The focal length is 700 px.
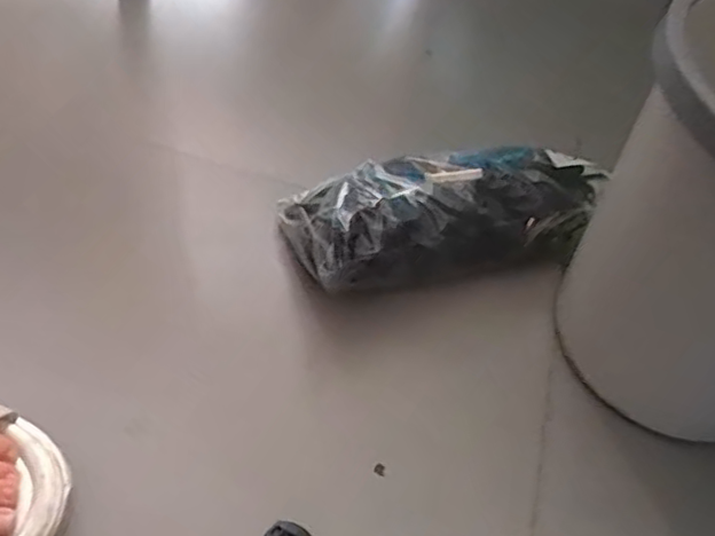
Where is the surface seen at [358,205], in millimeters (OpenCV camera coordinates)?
(0, -41, 458)

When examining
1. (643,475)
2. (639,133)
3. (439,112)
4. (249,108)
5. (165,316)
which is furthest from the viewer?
(249,108)

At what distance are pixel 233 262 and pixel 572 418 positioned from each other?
10.57 inches

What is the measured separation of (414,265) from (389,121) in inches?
36.61

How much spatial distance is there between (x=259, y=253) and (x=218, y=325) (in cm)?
7.0

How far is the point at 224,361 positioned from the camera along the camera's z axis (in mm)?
467

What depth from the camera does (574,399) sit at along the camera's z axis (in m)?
0.475

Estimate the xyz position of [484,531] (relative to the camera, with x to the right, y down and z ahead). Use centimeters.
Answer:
(7.5, 15.6, 41.2)

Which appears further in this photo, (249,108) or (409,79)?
(249,108)

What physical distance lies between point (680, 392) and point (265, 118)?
4.247 feet

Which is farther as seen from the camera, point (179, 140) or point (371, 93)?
point (371, 93)

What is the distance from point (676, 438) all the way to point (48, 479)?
381 mm

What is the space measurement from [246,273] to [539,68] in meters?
0.653

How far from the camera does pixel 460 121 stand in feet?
4.035

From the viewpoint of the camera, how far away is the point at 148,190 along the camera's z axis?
0.581 meters

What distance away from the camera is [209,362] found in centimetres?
46.4

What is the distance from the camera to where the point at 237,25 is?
1368 millimetres

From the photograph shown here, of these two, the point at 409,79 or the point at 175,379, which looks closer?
the point at 175,379

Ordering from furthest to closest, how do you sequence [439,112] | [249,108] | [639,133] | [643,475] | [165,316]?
[249,108]
[439,112]
[165,316]
[643,475]
[639,133]

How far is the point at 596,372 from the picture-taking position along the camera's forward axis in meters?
0.469

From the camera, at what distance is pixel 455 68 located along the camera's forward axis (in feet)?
3.777

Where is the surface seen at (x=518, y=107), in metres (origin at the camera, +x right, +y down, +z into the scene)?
(0.251, -0.251, 1.087)

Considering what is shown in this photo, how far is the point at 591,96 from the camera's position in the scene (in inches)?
35.96
